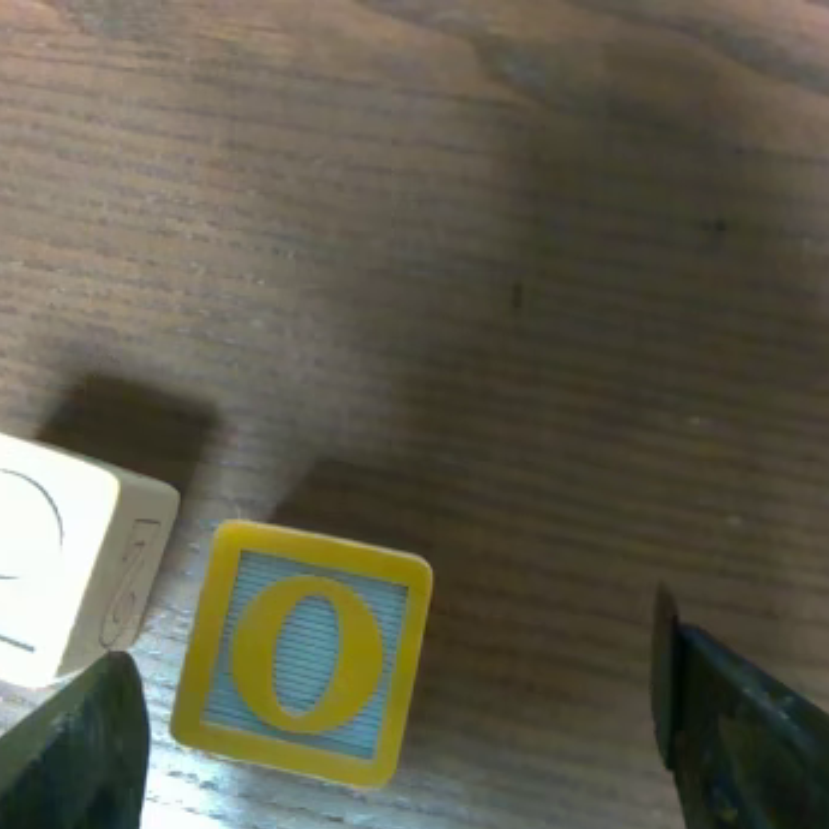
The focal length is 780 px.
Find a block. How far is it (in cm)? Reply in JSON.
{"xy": [291, 700], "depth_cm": 9.9}
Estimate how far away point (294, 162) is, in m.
0.143
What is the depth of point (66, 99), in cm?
14.6
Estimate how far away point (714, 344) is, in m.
0.135
